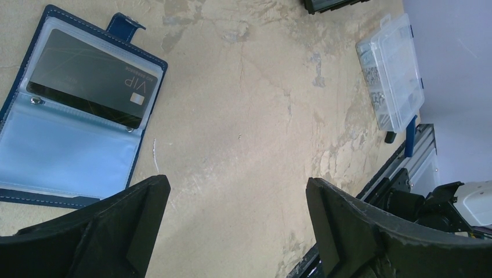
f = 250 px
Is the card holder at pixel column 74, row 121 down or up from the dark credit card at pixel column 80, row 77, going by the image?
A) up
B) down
B)
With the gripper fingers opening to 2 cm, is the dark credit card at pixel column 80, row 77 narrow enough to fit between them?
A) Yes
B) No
B)
